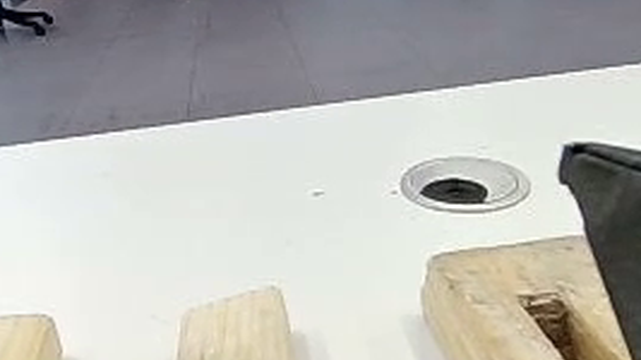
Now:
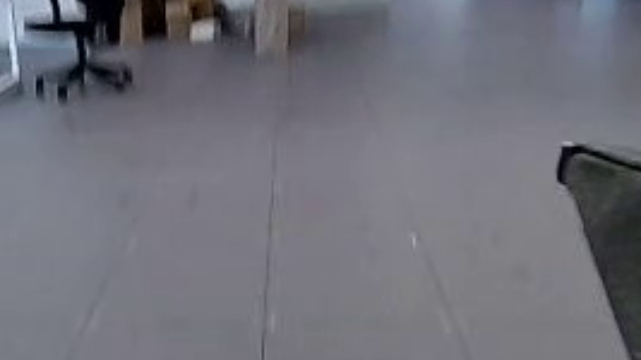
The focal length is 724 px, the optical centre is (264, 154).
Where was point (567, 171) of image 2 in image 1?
on the gripper
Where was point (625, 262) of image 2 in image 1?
on the gripper
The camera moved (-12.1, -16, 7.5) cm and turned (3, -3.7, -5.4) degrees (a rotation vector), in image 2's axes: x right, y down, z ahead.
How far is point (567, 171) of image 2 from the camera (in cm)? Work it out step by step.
Same point in image 1: it moves with the camera, so can't triangulate
Depth by eye ~ 9.7 cm
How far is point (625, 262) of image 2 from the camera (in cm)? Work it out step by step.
Same point in image 1: it moves with the camera, so can't triangulate
Depth by eye ~ 8.4 cm
